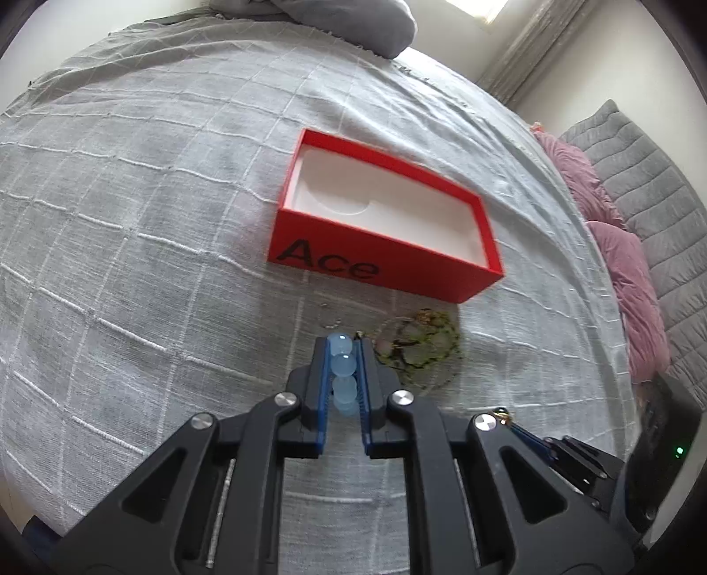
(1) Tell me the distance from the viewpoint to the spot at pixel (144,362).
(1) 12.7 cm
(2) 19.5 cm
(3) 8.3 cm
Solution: 1
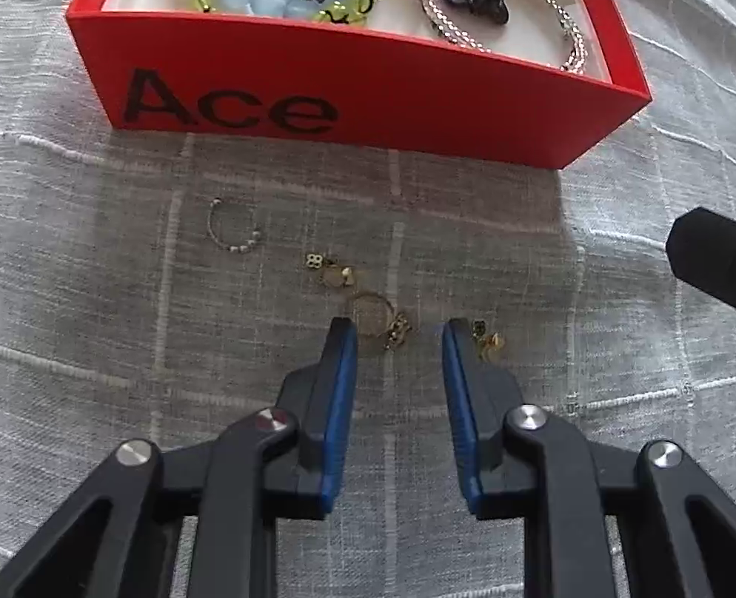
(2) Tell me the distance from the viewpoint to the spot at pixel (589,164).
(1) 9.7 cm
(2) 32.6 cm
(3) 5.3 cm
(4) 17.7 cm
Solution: 4
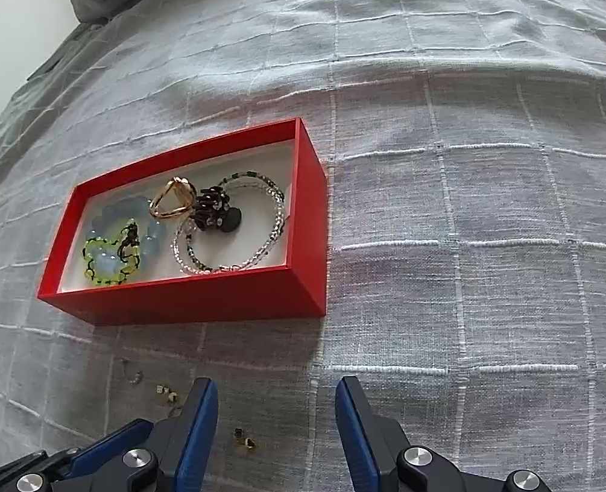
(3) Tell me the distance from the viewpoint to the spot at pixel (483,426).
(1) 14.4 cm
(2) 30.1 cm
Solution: 1
